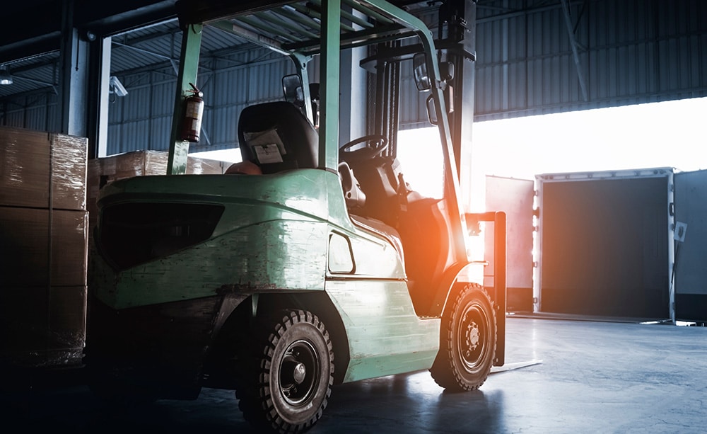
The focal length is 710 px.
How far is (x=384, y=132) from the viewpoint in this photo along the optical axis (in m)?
5.60

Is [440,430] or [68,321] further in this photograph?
[68,321]

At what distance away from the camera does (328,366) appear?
341 centimetres

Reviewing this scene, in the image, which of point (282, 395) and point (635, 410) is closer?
point (282, 395)

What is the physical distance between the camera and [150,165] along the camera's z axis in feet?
19.0

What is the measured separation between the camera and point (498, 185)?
1297cm

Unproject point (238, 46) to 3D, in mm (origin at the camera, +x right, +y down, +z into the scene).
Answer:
(-3651, -5415, 22469)

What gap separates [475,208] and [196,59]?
1016 centimetres

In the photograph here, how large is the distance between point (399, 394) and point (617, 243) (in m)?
9.57

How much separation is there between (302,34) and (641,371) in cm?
384

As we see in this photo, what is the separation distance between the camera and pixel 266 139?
358 cm

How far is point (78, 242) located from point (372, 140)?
1973mm

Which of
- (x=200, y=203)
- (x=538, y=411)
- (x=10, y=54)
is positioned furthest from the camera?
(x=10, y=54)

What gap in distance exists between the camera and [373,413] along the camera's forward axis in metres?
3.92

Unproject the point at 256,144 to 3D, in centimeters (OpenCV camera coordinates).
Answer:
(-50, -38, 364)

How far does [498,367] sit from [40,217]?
346 cm

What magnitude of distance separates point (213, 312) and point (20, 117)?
99.6ft

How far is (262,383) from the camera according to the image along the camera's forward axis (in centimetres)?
307

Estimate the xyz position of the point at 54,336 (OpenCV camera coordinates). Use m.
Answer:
(-1.83, 0.73, 4.33)

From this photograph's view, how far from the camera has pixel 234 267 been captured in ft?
10.1

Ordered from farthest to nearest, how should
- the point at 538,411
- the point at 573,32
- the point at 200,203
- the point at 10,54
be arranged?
the point at 573,32 → the point at 10,54 → the point at 538,411 → the point at 200,203

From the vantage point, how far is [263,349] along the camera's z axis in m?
3.09

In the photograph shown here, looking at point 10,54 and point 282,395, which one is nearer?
point 282,395
